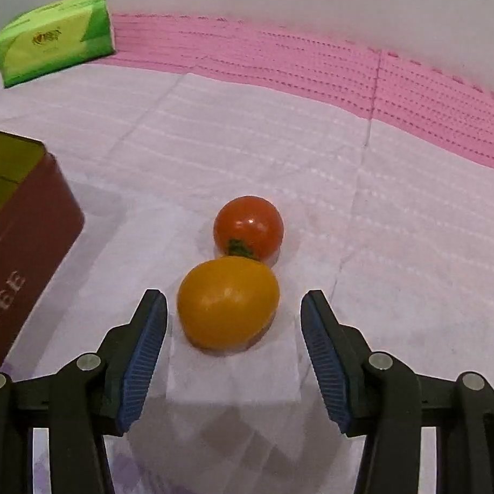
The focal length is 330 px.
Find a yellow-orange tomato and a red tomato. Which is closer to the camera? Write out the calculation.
Yellow-orange tomato: pixel (229, 303), depth ≈ 10.8 cm
Red tomato: pixel (249, 227), depth ≈ 12.9 cm
Depths: 10.8 < 12.9
Closer to the camera: yellow-orange tomato
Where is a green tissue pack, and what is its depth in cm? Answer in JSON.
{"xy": [55, 32], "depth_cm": 25.3}
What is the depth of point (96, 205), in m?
0.169
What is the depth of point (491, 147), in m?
0.204
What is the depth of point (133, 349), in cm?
8.1
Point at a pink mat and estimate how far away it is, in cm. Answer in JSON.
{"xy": [451, 105], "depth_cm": 23.7}
